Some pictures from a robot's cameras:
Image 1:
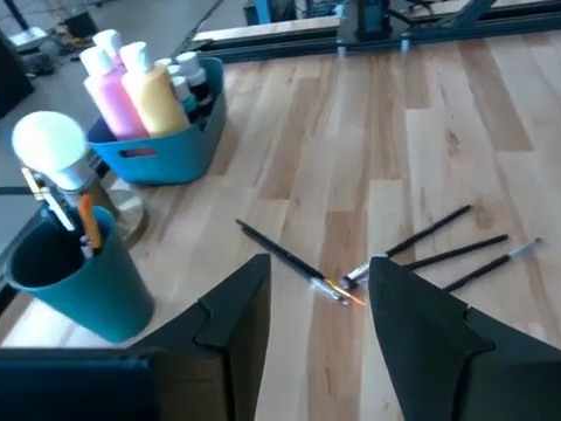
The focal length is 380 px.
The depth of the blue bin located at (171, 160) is 45.1cm.
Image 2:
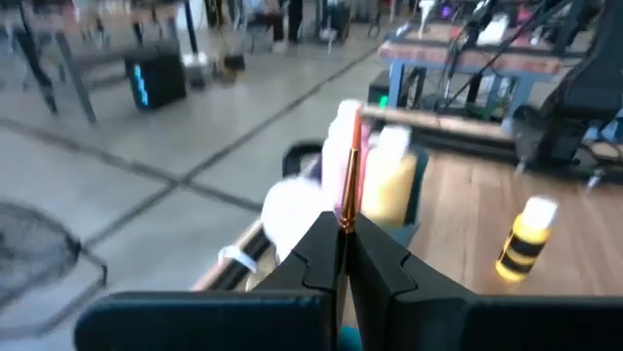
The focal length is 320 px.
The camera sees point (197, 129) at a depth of 284.2cm.
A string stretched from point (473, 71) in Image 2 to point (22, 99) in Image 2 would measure 445.6cm.
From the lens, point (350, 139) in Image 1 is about 48.5cm away.
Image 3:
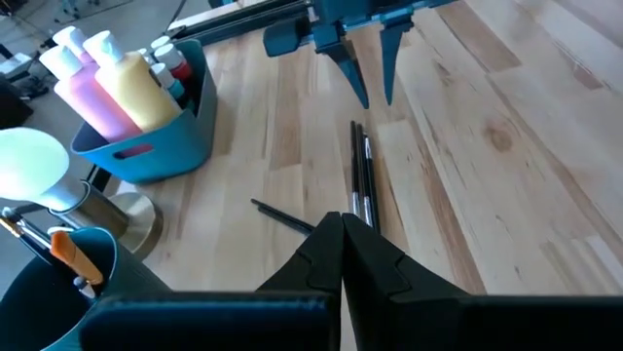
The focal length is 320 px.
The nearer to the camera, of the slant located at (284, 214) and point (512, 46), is the slant located at (284, 214).
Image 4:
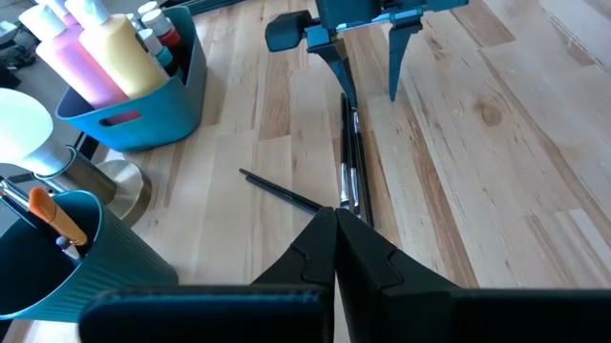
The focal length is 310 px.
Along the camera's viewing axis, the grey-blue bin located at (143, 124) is 34.4cm out.
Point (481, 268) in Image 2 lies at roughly 37.5cm from the camera.
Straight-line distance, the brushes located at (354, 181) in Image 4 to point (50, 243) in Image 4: 23.9cm.
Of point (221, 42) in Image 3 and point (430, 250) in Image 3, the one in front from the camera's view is point (430, 250) in Image 3.
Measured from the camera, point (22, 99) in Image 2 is 345.4cm away.
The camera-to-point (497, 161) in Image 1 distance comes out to 40.6cm.
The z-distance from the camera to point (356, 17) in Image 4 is 23.9cm.
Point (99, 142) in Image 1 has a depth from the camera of 46.3cm.
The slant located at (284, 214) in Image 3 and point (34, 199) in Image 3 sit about 20.9cm from each other.
